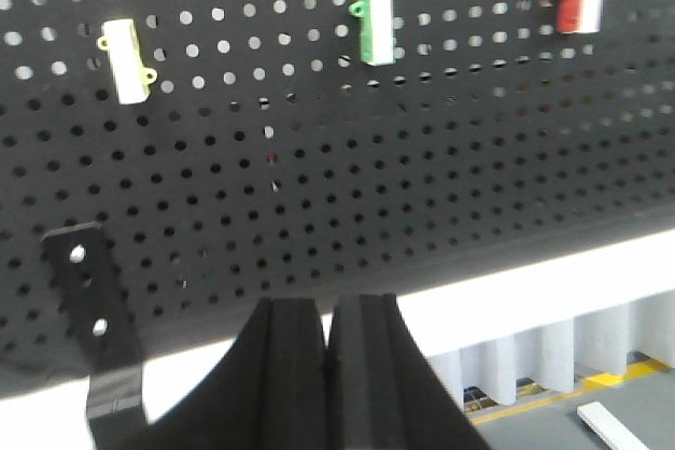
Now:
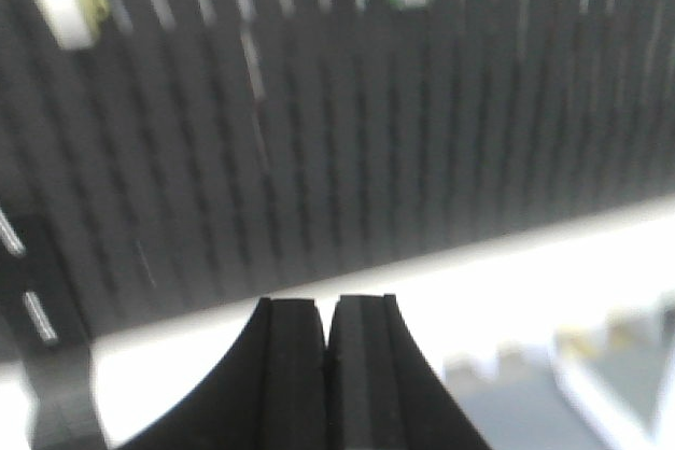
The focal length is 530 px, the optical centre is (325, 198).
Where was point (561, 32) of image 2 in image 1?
[511, 82]
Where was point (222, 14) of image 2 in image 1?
[242, 81]
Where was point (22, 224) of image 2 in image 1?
[90, 246]
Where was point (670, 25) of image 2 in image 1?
[604, 71]
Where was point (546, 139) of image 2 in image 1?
[507, 167]
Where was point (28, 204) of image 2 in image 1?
[96, 229]
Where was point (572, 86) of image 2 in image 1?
[525, 123]
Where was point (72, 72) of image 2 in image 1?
[131, 129]
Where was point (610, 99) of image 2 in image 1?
[559, 133]
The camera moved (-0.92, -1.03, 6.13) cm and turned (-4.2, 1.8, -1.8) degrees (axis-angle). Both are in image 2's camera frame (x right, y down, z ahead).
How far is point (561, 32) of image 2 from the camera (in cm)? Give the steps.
In image 1: (511, 82)
Lens distortion: small
Corrected for the turn = (511, 82) rotated by (4.2, -1.8, 1.8) degrees = (500, 48)
Disparity in x = 500 - 561 = -61 px
Pixels from centre = 500 - 325 = 175 px
Depth = (focal length × move right - pixels from centre × move ahead) / disparity = (530 × (-0.92) - 175 × 6.13) / (-61) = (-487.6 - 1072.75) / (-61) = -1560.35 / (-61) = 25.6 cm
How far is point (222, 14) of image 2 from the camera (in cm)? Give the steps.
In image 1: (242, 81)
Lens distortion: small
Corrected for the turn = (242, 81) rotated by (4.2, -1.8, 1.8) degrees = (227, 36)
Disparity in y = 36 - 14 = 22 px
Pixels from centre = 36 - 198 = -162 px
Depth = (focal length × move down - pixels from centre × move ahead) / disparity = (530 × (-1.03) - (-162) × 6.13) / 22 = (-545.9 - (-993.06)) / 22 = 447.16 / 22 = 20.3 cm
